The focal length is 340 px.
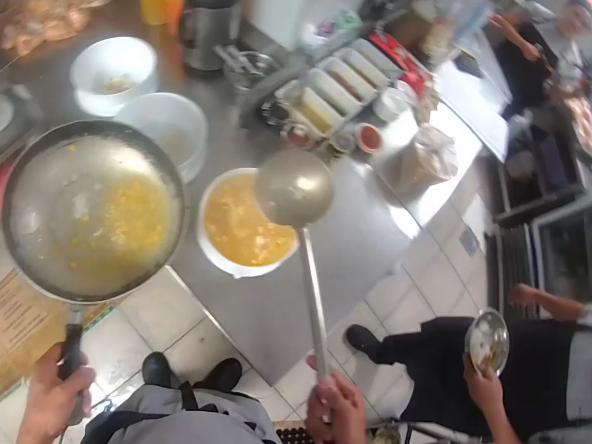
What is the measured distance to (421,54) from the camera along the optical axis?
939 mm

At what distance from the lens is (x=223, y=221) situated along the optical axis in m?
0.591

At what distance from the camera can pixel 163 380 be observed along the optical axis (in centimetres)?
126.3

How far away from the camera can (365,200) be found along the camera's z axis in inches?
30.57

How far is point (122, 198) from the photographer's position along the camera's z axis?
1.698 ft

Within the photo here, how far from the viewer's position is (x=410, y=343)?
4.592 feet

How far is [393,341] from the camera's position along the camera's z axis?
1.436 m

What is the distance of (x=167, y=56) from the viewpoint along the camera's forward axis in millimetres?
851

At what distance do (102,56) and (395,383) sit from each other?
1.859m

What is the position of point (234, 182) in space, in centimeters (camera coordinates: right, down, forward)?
(-11.0, -7.3, 61.8)

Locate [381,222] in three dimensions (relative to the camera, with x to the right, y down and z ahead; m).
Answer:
(0.200, -0.002, 0.780)

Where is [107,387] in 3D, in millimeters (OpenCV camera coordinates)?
(-786, 724, 1187)

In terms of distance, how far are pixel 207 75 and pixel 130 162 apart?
0.351m

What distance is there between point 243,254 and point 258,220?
0.068 m

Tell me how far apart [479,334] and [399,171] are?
45.0 cm

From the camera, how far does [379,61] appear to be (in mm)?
823

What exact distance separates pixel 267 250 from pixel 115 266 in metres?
0.263

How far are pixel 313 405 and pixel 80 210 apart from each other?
47.6cm
